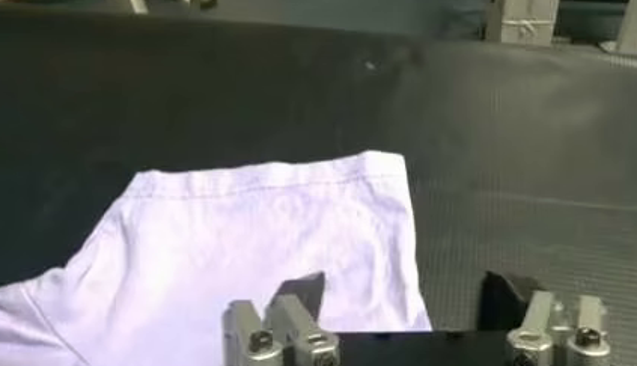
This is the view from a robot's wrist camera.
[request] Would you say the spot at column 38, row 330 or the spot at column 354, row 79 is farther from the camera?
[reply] spot at column 354, row 79
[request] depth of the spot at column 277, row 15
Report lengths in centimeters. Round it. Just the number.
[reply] 212
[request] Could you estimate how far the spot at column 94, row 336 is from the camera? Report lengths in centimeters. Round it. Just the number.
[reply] 23
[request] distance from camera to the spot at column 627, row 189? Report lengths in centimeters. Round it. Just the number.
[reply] 24
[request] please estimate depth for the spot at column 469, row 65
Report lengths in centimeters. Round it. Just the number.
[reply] 33
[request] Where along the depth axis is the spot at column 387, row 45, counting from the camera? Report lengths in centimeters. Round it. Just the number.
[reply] 36
